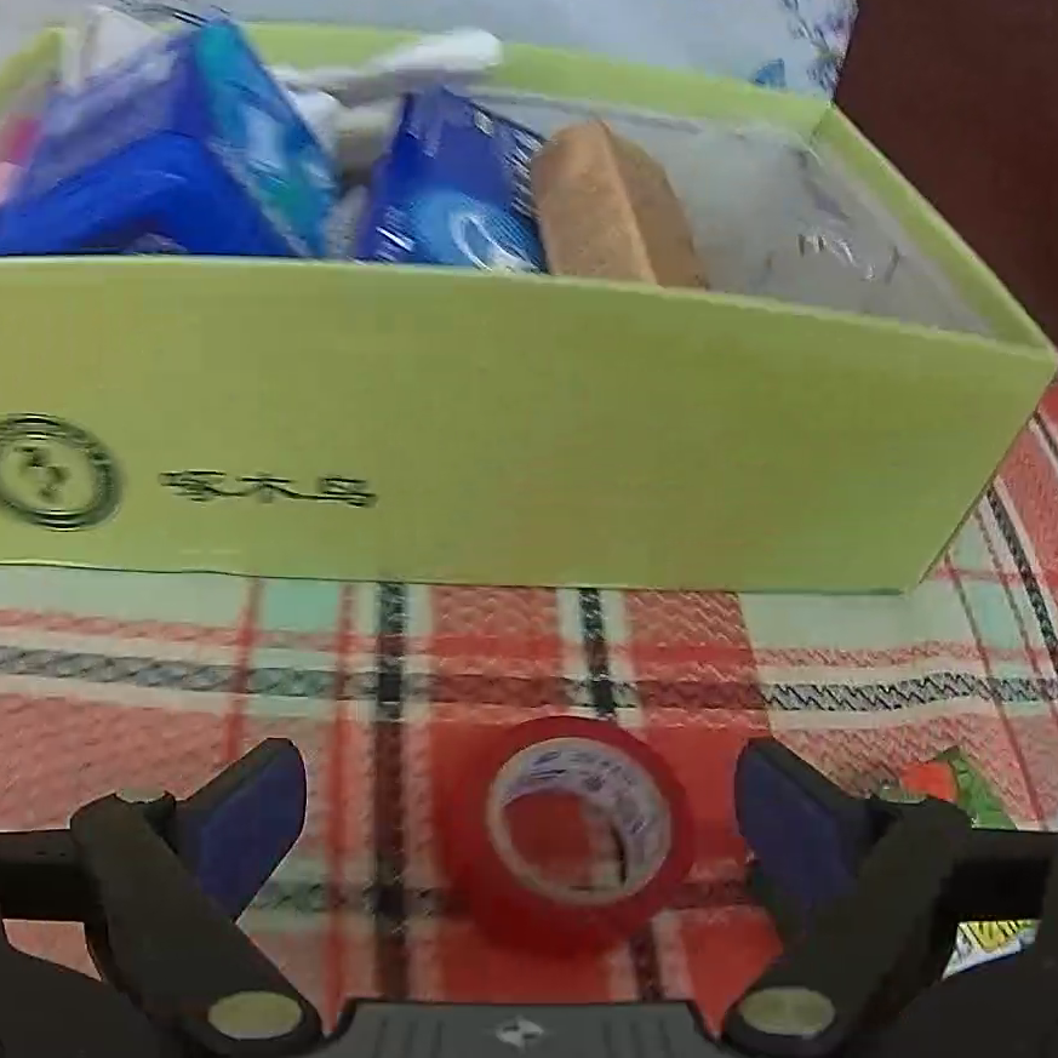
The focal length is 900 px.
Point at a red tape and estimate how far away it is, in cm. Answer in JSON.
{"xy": [588, 760], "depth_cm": 17.5}
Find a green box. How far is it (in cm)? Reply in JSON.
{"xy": [96, 410], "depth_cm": 16.6}
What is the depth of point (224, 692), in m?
0.188
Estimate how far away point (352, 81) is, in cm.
21.6
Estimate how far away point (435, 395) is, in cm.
17.3
